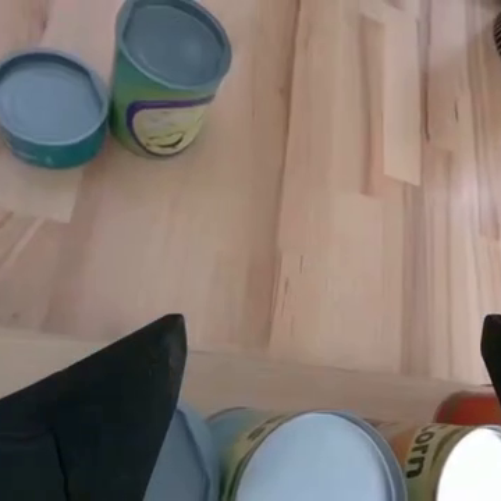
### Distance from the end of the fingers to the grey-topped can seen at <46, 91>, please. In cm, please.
Distance is 25.6cm.

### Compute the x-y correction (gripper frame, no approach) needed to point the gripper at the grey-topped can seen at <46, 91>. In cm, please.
Move the gripper 16.3cm to the left and 5.3cm up.

